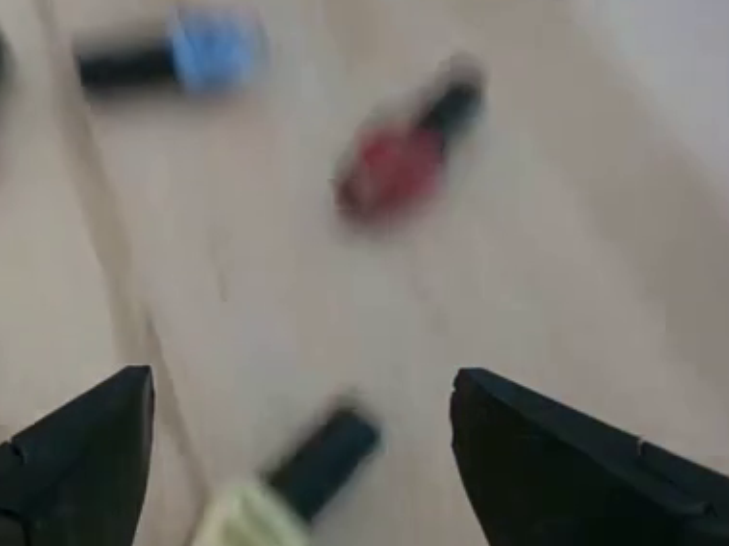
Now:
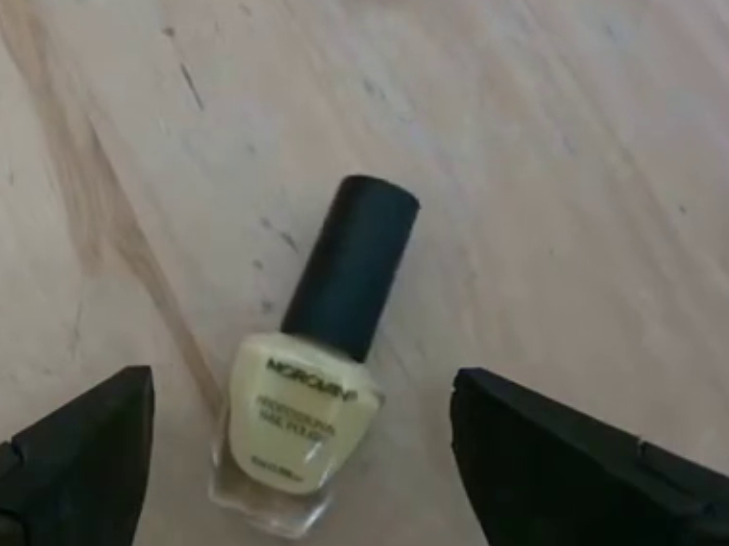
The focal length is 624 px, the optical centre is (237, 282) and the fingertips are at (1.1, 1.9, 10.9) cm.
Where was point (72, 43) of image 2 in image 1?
[142, 252]
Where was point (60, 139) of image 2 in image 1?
[123, 320]
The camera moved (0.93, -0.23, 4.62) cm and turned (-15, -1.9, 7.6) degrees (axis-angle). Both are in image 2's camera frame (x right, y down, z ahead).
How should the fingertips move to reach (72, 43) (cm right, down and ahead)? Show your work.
Same point in image 1: (142, 252)
Lens distortion: small
Without the rotation = (142, 252) rotated by (15, 1.9, -7.6) degrees = (145, 96)
Disparity in x = 145 - 72 = 73 px
Pixels from centre = 145 - 237 = -92 px
Depth = (focal length · move right - pixels from centre · move ahead) / disparity = (624 · 0.93 - (-92) · 4.62) / 73 = (580.32 - (-425.04)) / 73 = 1005.36 / 73 = 13.8 cm
Right of the camera = (x - centre x) · depth / focal length = (72 - 237) · 13.8 / 624 = -3.6 cm
Down from the camera = (y - centre y) · depth / focal length = (43 - 282) · 13.8 / 624 = -5.3 cm
Offset = (right, down, depth) - fingertips = (-3.6, -5.3, 13.8) - (1.1, 1.9, 10.9) = (-4.7, -7.2, 2.9) cm
Between the fingers? no
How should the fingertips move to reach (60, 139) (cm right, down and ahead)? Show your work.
Same point in image 1: (123, 320)
Lens distortion: small
Without the rotation = (123, 320) rotated by (15, 1.9, -7.6) degrees = (138, 169)
Disparity in x = 138 - 60 = 78 px
Pixels from centre = 138 - 237 = -99 px
Depth = (focal length · move right - pixels from centre · move ahead) / disparity = (624 · 0.93 - (-99) · 4.62) / 78 = (580.32 - (-457.38)) / 78 = 1037.7 / 78 = 13.3 cm
Right of the camera = (x - centre x) · depth / focal length = (60 - 237) · 13.3 / 624 = -3.8 cm
Down from the camera = (y - centre y) · depth / focal length = (139 - 282) · 13.3 / 624 = -3.0 cm
Offset = (right, down, depth) - fingertips = (-3.8, -3.0, 13.3) - (1.1, 1.9, 10.9) = (-4.9, -4.9, 2.4) cm
Between the fingers? no
